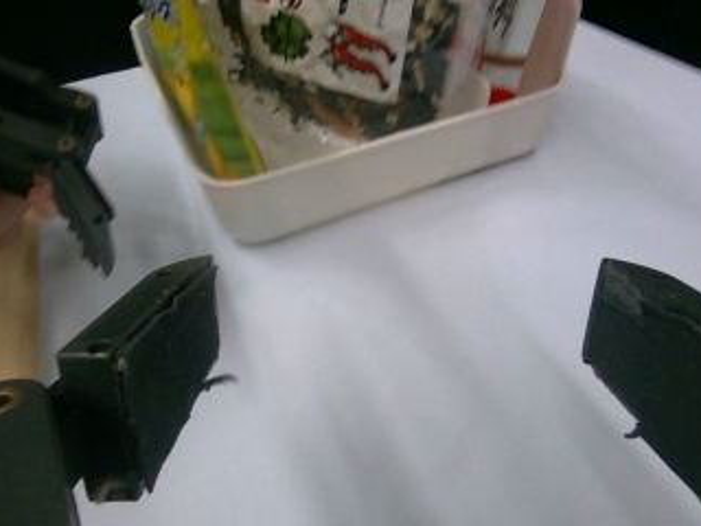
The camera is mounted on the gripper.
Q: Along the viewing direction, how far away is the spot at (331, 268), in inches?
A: The z-distance from the camera to the spot at (331, 268) is 10.1 inches.
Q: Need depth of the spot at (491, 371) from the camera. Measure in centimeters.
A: From the viewpoint of this photo, the spot at (491, 371) is 20.9 centimeters away.
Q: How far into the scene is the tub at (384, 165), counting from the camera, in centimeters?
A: Measured from the camera, the tub at (384, 165) is 25.7 centimeters away.
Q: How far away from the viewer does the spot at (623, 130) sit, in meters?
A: Looking through the camera, the spot at (623, 130) is about 0.330 meters away.
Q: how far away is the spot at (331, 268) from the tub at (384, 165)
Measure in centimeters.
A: The tub at (384, 165) and the spot at (331, 268) sit about 6.2 centimeters from each other.
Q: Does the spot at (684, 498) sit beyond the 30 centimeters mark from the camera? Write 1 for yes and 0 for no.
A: 0
